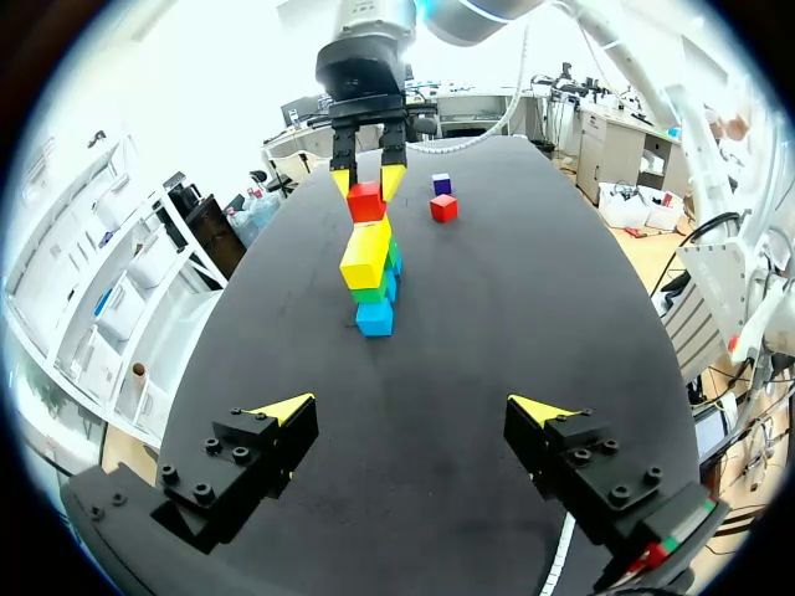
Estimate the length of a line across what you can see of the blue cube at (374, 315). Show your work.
Physical size ≈ 3.4 cm
Opposite edges: (373, 303), (376, 335)
Apparent size = sqrt((376 - 373)^2 + (335 - 303)^2) = 32 px
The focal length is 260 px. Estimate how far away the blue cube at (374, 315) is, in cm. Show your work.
Depth = focal length * physical size / apparent size = 260 * 3.4 / 32 = 27.6 cm
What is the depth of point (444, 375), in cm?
23.7
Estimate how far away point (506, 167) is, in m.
0.50
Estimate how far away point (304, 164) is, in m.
1.63
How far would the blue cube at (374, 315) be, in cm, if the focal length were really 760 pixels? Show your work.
Depth = focal length * physical size / apparent size = 760 * 3.4 / 32 = 80.8 cm
